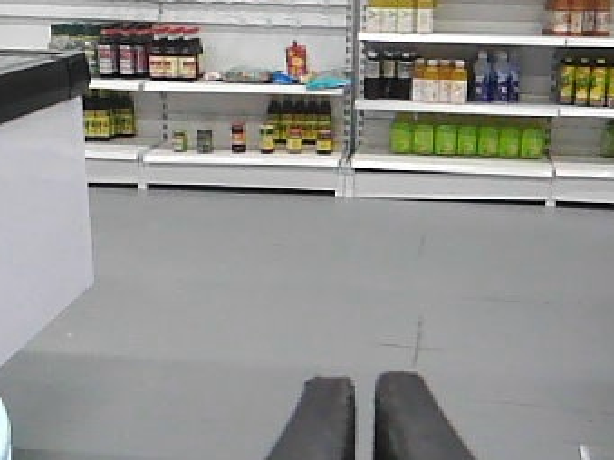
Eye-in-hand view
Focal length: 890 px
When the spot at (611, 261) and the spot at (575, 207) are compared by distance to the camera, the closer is the spot at (611, 261).
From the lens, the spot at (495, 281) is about 295 centimeters away.
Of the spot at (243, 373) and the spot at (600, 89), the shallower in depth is the spot at (243, 373).
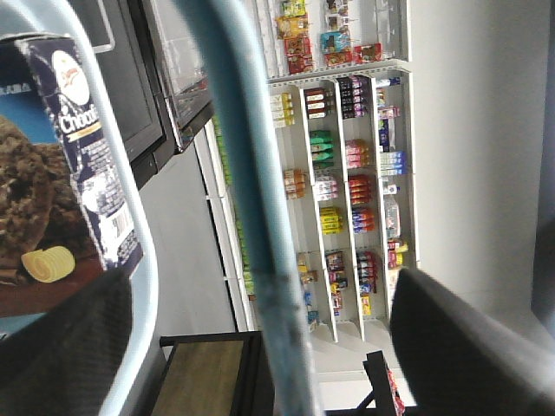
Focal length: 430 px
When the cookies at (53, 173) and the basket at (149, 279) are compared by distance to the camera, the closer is the cookies.
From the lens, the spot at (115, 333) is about 9 centimeters away.
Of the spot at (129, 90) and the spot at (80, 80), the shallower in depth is the spot at (80, 80).
